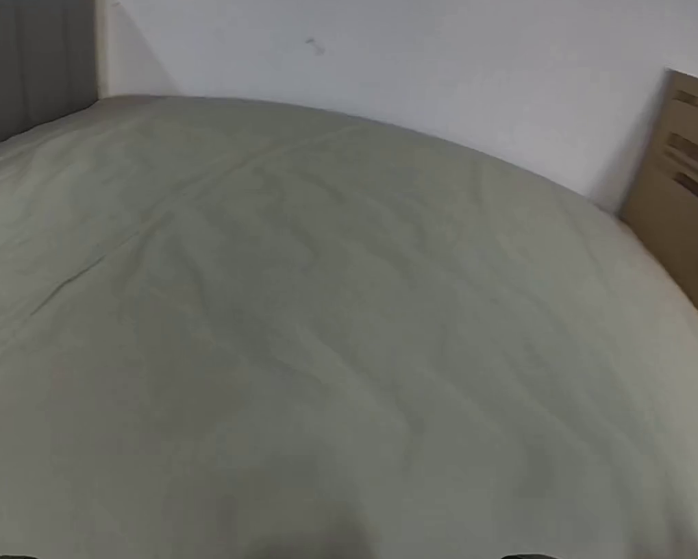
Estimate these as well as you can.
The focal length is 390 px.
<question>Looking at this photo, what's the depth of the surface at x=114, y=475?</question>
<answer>about 5.1 in</answer>
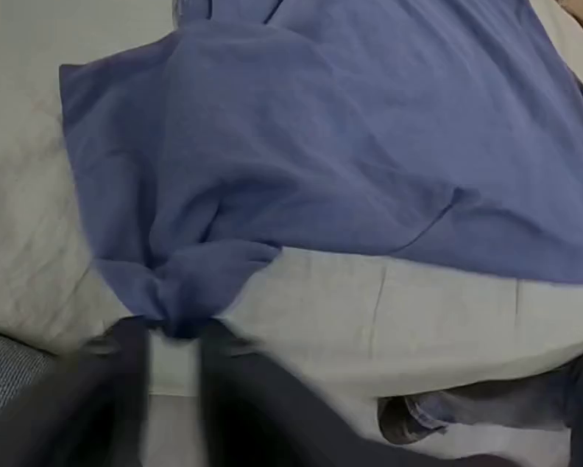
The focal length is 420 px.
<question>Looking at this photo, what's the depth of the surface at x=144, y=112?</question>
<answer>about 7.6 in</answer>
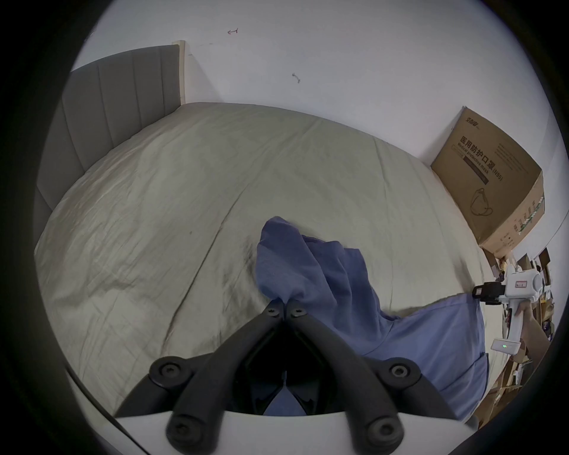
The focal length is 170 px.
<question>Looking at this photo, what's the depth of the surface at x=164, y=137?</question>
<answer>about 14.6 in</answer>
